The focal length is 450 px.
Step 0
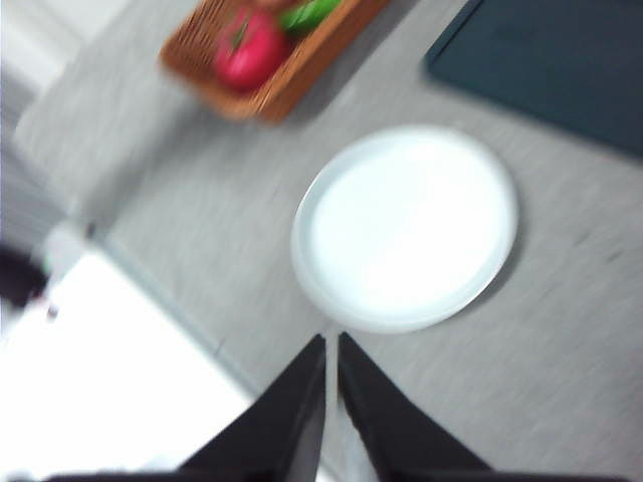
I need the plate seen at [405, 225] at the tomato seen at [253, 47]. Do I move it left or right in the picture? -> left
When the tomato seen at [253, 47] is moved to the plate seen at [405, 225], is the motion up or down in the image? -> down
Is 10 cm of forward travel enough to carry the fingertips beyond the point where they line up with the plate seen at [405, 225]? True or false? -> False.
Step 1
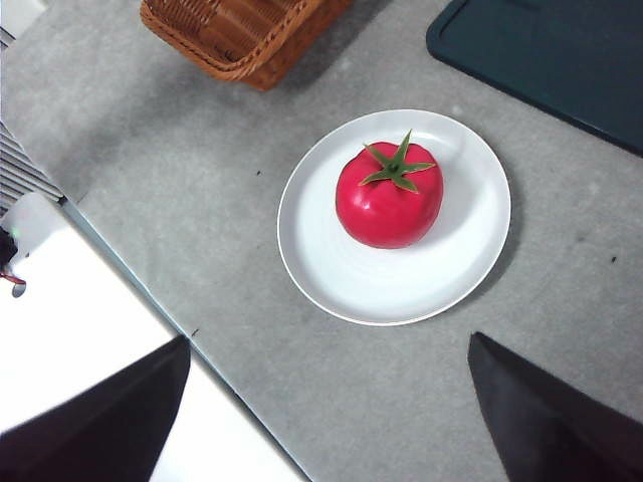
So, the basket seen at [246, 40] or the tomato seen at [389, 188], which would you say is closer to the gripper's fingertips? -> tomato
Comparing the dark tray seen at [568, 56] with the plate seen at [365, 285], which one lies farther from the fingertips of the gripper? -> dark tray
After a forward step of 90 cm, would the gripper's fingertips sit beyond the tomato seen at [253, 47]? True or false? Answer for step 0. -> True.
